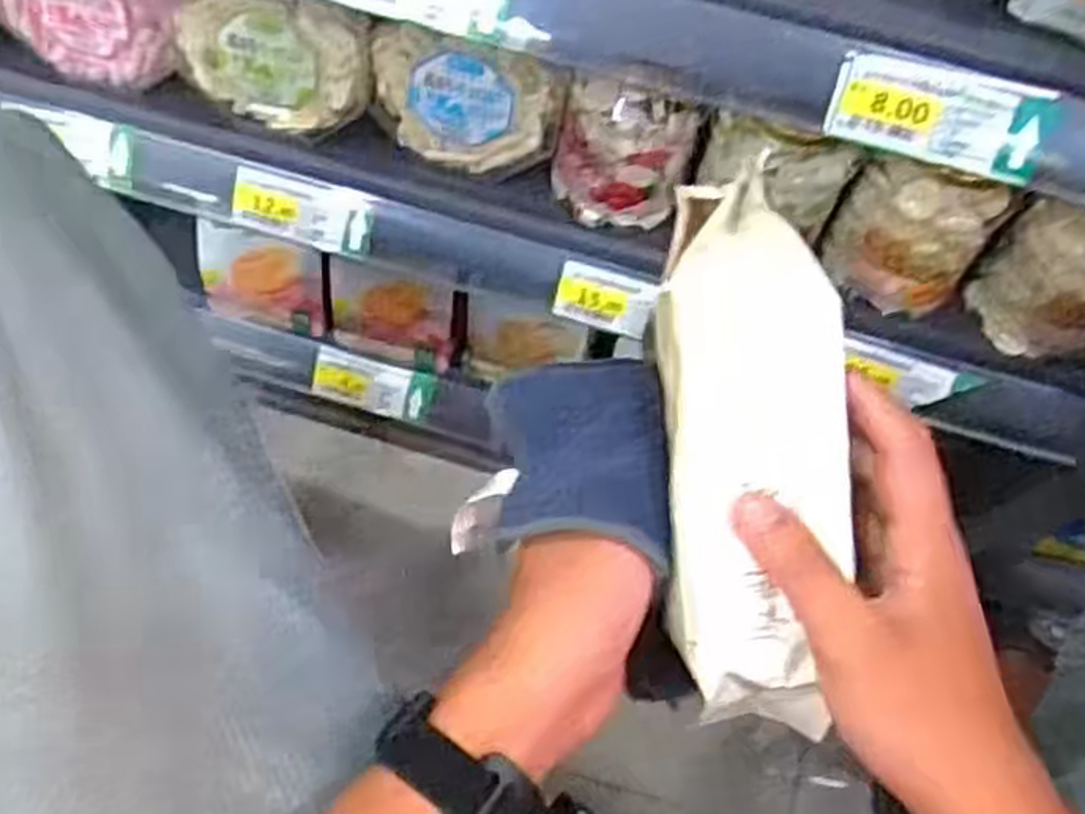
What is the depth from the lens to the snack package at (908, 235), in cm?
63.1
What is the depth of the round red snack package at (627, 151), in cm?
64.6
